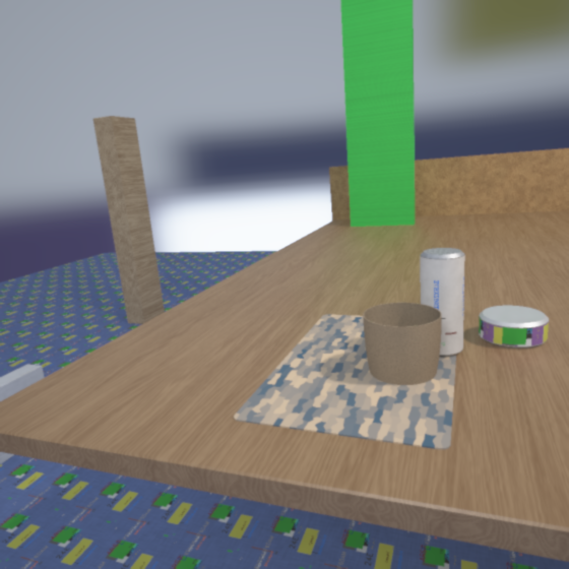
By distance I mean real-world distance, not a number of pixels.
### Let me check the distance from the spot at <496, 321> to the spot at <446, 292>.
Approx. 100 millimetres.

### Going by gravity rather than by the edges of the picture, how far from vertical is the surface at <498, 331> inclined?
Approx. 0°.

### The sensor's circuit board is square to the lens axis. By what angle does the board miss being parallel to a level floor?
Approx. 76°.

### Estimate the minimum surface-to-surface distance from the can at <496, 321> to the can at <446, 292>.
Approx. 40 millimetres.

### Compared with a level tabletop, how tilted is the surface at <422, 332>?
Approx. 89°.

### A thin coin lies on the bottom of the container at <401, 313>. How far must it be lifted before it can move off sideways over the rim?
Approx. 67 millimetres.

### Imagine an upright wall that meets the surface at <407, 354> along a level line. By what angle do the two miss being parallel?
Approx. 4°.

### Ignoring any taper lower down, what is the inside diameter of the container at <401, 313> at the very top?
Approx. 88 millimetres.

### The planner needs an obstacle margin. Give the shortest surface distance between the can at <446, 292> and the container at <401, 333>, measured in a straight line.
Approx. 11 millimetres.

